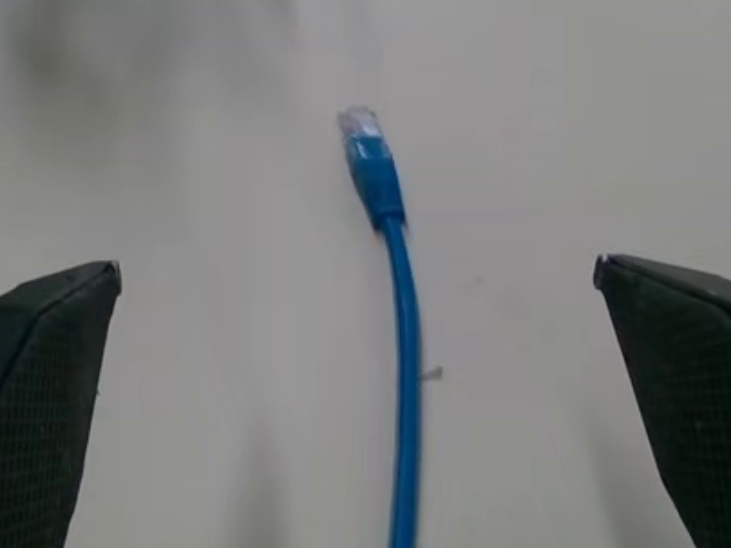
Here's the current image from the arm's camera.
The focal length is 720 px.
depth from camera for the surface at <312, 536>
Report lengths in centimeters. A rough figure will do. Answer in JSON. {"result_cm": 16}
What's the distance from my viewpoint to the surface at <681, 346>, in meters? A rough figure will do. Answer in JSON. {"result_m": 0.09}
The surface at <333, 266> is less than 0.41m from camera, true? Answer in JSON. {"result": true}
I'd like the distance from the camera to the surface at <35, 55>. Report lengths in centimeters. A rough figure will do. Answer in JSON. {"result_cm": 26}
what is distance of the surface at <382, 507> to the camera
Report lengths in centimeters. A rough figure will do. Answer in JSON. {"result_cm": 16}
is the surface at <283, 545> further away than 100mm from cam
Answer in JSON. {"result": true}
